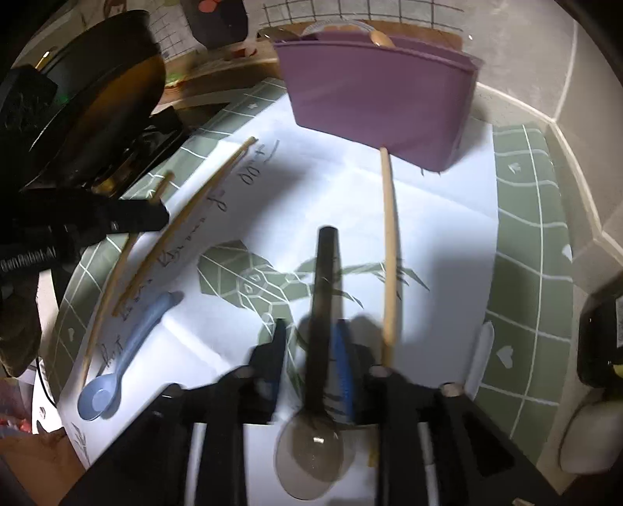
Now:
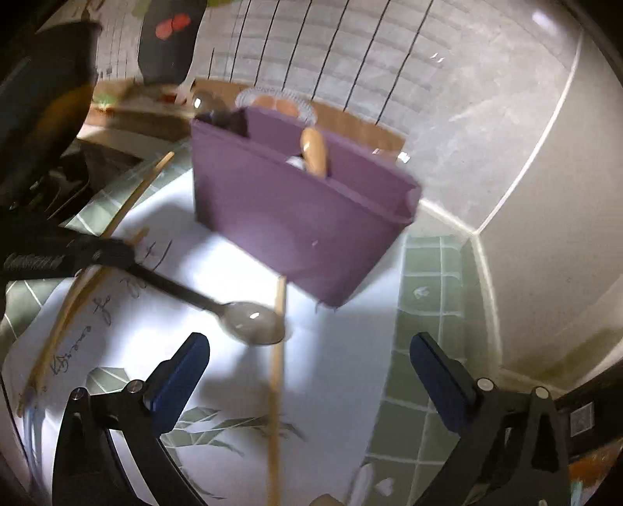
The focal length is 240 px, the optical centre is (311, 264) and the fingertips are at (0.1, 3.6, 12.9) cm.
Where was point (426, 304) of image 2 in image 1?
[521, 177]
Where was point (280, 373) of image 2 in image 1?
[394, 221]
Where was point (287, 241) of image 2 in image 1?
[380, 114]
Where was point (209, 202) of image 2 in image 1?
[306, 103]
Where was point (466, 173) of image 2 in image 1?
[525, 60]
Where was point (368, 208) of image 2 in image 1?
[439, 60]
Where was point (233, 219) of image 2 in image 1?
[330, 111]
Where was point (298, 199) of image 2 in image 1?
[378, 72]
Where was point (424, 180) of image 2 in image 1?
[491, 70]
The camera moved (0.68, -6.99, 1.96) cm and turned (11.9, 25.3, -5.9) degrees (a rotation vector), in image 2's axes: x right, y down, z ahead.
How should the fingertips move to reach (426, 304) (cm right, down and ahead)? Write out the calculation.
In image 1: (521, 177)
Lens distortion: too large to triangulate
Depth by eye ≈ 22.8 cm
Right of the camera ≈ 12.0 cm
Down from the camera ≈ 4.3 cm
From the fingertips = (right, down, depth) - fingertips = (12.0, 4.3, 22.8) - (0.1, 3.6, 12.9) = (11.9, 0.7, 9.9) cm
If I closed now, would that point be between the fingertips? no
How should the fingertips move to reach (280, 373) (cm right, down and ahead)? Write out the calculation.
In image 1: (394, 221)
Lens distortion: too large to triangulate
Depth by eye ≈ 15.9 cm
Right of the camera ≈ -2.2 cm
Down from the camera ≈ 7.8 cm
From the fingertips = (right, down, depth) - fingertips = (-2.2, 7.8, 15.9) - (0.1, 3.6, 12.9) = (-2.3, 4.2, 3.0) cm
If I closed now, would that point be between the fingertips? no
